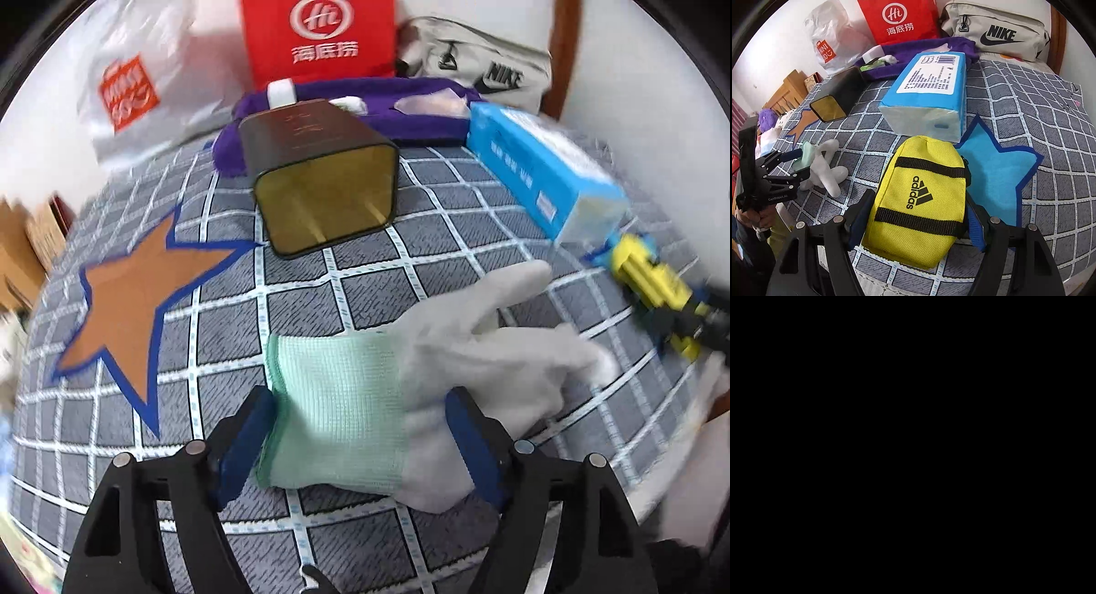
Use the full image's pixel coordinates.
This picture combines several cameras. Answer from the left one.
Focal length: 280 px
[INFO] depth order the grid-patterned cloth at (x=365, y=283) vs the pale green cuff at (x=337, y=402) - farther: grid-patterned cloth
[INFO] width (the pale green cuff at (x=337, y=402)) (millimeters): 52
